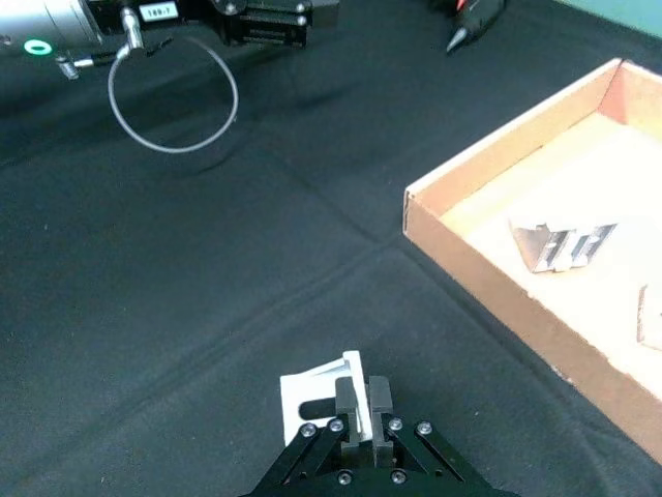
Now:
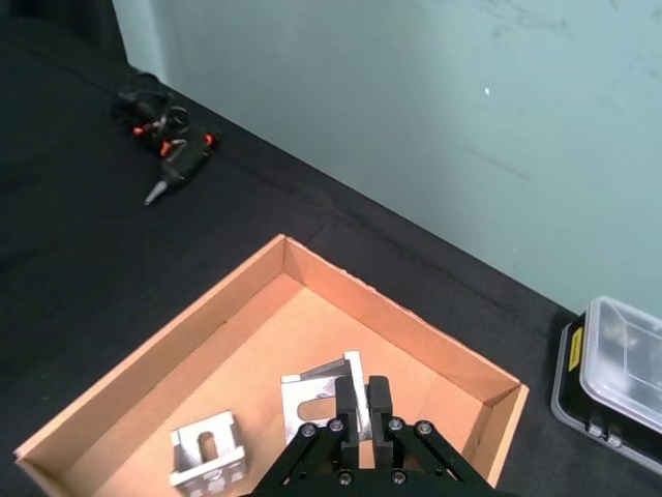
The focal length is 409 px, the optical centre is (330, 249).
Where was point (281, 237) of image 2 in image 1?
[615, 62]
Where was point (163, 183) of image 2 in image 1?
[464, 31]
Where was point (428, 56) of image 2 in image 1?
out of view
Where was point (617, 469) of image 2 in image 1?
out of view
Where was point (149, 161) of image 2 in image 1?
[439, 18]
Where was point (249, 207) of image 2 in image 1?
[547, 57]
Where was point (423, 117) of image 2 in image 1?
out of view
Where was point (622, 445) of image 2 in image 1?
out of view
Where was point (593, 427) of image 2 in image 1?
out of view
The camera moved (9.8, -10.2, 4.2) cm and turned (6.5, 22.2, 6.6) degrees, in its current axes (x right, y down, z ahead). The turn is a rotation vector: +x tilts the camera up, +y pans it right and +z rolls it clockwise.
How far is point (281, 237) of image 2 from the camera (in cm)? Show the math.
In image 1: (615, 62)
Lens distortion: small
Without the rotation = (615, 62) rotated by (-6.5, -22.2, -6.6) degrees = (400, 122)
Parallax in x = 400 − 281 = 119 px
Pixels from centre = 400 − 330 = 70 px
Depth = (focal length × move right − pixels from centre × move ahead) / parallax = (409 × 9.8 − 70 × 4.2) / 119 = (4008.2 − 294) / 119 = 3714.2 / 119 = 31.2 cm
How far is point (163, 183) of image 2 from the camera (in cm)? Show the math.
In image 1: (464, 31)
Lens distortion: small
Without the rotation = (464, 31) rotated by (-6.5, -22.2, -6.6) degrees = (278, 90)
Parallax in x = 278 − 163 = 115 px
Pixels from centre = 278 − 330 = -52 px
Depth = (focal length × move right − pixels from centre × move ahead) / parallax = (409 × 9.8 − (-52) × 4.2) / 115 = (4008.2 − (-218.4)) / 115 = 4226.6 / 115 = 36.8 cm
